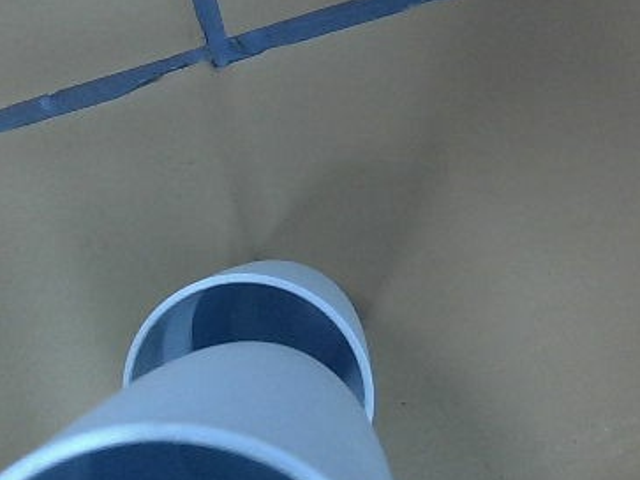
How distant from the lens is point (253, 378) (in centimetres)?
17.5

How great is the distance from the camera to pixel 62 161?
1.175ft

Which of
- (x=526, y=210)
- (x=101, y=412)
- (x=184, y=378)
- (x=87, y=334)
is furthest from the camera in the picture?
(x=87, y=334)

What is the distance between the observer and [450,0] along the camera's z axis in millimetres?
333

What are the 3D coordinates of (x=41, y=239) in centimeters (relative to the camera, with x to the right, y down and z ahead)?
(-12.2, 0.0, 36.3)

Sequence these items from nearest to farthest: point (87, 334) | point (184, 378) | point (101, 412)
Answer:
point (101, 412)
point (184, 378)
point (87, 334)

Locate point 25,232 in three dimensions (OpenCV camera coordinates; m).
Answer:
(-0.129, -0.003, 0.364)

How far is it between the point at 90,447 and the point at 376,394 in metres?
0.235

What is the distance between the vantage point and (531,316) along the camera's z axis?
1.130ft

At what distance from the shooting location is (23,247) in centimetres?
36.5

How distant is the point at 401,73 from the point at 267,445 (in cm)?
23.4

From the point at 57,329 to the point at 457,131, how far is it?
19.6cm

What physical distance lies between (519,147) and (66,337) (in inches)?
8.46

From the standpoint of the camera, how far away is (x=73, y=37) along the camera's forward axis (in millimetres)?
351

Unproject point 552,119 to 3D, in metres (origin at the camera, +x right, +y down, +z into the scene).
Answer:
(0.096, -0.050, 0.334)

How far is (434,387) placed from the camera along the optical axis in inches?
13.88

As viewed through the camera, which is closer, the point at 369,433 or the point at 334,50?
the point at 369,433

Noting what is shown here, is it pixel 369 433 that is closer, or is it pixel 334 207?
pixel 369 433

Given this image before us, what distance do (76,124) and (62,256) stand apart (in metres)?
0.058

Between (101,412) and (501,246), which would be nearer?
(101,412)

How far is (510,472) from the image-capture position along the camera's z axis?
1.159ft

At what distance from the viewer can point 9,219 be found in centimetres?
36.4

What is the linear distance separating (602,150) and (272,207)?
0.139m
